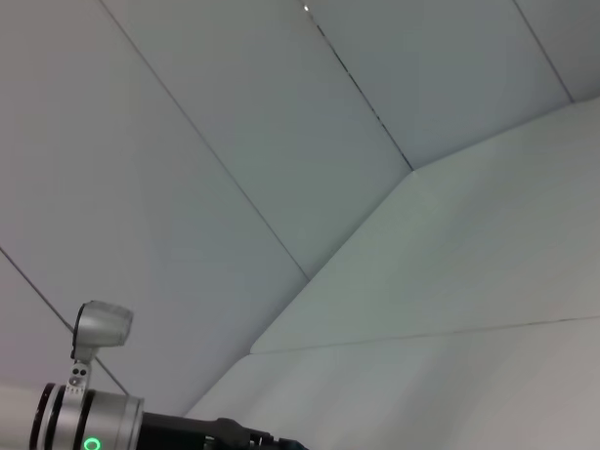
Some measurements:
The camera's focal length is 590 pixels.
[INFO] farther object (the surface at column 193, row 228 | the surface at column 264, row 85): surface at column 264, row 85
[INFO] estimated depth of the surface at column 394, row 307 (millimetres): 771
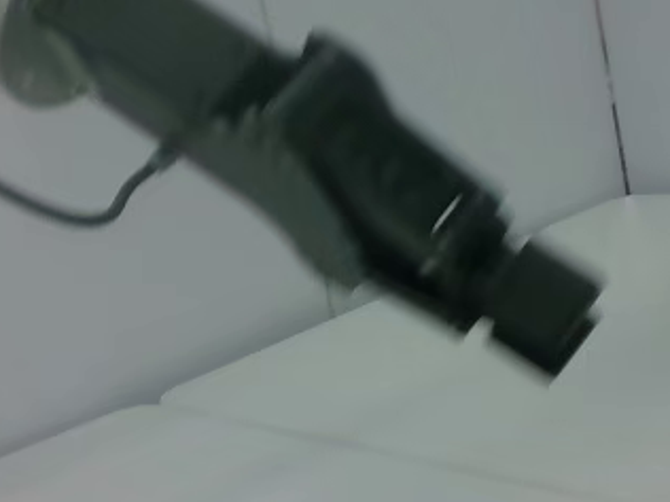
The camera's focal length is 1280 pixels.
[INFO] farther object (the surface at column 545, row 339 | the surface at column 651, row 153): surface at column 651, row 153
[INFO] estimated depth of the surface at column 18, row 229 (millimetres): 944
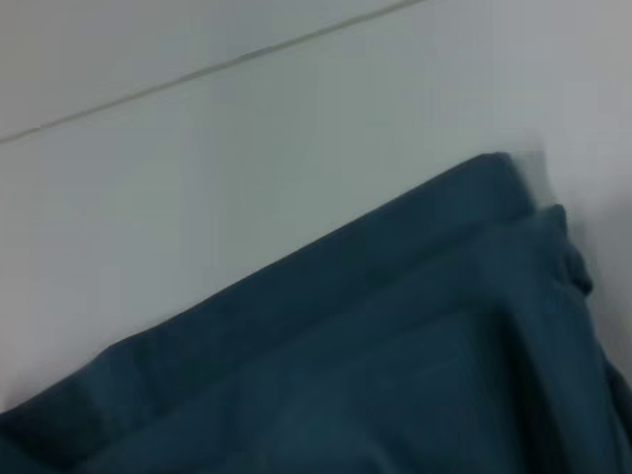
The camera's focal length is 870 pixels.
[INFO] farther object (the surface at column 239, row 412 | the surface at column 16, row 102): surface at column 16, row 102
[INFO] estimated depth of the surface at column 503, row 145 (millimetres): 285
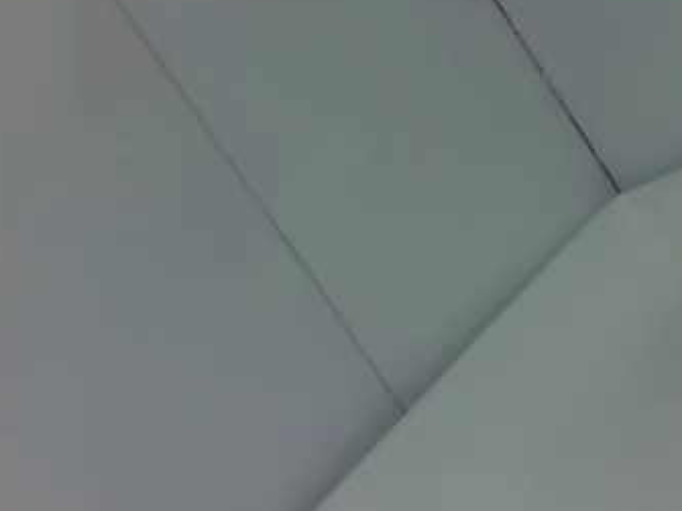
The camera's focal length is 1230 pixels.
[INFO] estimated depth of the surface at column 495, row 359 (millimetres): 1119
